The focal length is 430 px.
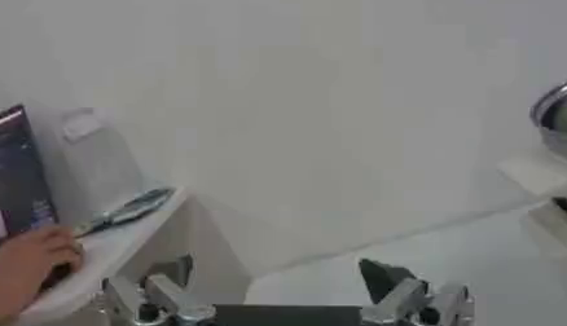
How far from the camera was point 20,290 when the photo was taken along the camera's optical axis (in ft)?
1.584

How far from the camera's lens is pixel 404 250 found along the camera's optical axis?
0.699m

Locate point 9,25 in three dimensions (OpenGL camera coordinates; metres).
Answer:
(-0.495, 0.250, -0.735)

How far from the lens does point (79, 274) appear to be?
0.532 metres

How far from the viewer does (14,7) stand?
2.374 ft

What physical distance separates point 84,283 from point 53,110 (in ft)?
1.358

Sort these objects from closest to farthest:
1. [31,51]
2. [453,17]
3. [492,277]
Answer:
[492,277], [453,17], [31,51]

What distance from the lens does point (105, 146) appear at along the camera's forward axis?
770 mm

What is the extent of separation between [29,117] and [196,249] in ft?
1.338

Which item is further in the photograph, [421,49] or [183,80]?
[183,80]

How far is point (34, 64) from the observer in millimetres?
750

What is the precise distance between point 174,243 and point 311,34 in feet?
1.512

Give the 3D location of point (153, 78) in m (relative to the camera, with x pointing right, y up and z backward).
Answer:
(-0.226, 0.147, -0.724)

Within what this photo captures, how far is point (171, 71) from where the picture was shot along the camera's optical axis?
0.717 meters

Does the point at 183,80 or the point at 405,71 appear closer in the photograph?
the point at 405,71

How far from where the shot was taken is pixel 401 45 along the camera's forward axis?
653 mm

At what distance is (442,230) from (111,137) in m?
0.597

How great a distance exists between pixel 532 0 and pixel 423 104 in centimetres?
19.7

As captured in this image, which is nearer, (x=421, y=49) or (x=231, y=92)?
(x=421, y=49)

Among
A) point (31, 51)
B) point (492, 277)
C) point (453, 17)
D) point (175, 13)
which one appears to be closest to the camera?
point (492, 277)

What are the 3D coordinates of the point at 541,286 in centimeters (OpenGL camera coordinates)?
(29.9, -14.3, -51.3)

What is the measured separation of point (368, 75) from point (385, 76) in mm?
25

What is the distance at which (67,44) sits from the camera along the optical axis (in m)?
0.729
